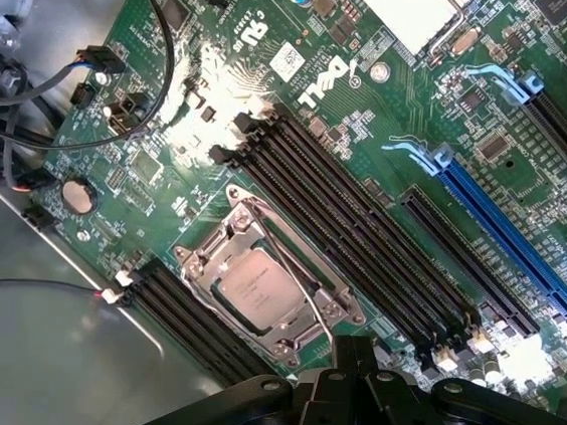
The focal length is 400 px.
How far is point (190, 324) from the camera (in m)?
0.252
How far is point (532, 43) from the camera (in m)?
0.149
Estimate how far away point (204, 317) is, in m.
0.248
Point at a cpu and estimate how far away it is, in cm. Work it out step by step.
Position in the image: (258, 288)
Opposite edges: (234, 263), (285, 314)
Size in the image = √((285 − 234)² + (314 − 263)²) = 72 px
Physical size ≈ 4.0 cm
Depth = focal length × physical size / size in the image = 400 × 4.0 / 72 = 22.2 cm
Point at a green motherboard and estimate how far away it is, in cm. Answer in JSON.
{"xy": [503, 146], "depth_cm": 16.6}
